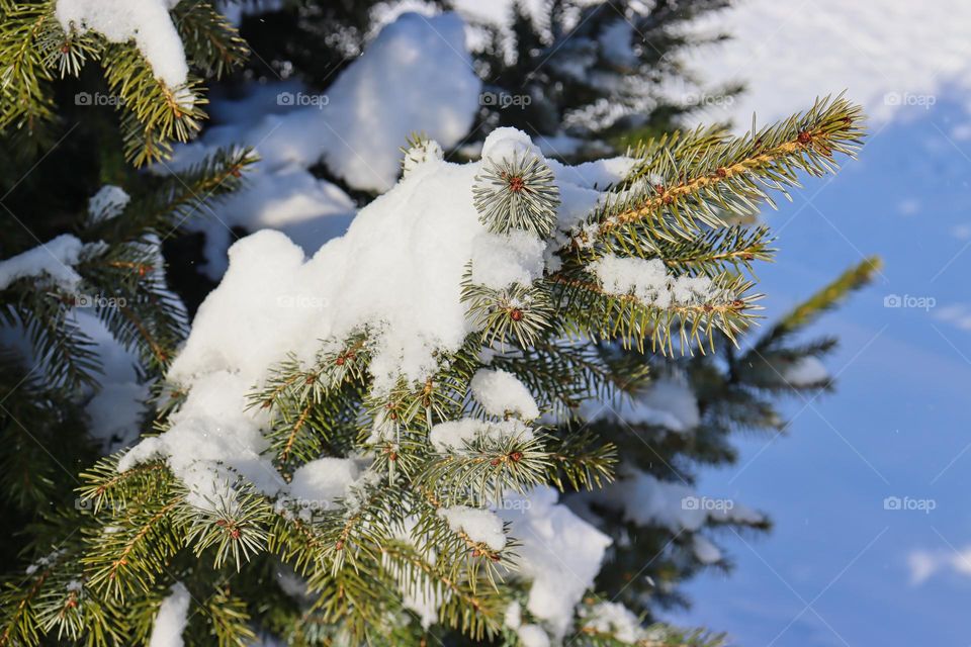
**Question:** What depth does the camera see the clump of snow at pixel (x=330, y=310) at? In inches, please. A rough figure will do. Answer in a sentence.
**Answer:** In this image, the depth of the clump of snow at pixel (x=330, y=310) is roughly 25 in.

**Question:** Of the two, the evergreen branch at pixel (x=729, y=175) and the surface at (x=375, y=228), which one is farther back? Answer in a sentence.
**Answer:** Between the evergreen branch at pixel (x=729, y=175) and the surface at (x=375, y=228), the more distant from the lens is the surface at (x=375, y=228).

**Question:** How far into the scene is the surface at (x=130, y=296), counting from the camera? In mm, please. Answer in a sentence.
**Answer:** Relative to the camera, the surface at (x=130, y=296) sits at a depth of 771 mm.

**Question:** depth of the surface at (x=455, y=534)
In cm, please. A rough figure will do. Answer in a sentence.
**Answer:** The depth of the surface at (x=455, y=534) is 57 cm.

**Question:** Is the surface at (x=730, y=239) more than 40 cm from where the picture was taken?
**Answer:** Yes

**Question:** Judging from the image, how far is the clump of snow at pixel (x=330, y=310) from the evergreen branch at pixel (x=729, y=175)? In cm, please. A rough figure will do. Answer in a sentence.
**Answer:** The clump of snow at pixel (x=330, y=310) and the evergreen branch at pixel (x=729, y=175) sit about 24 cm from each other.

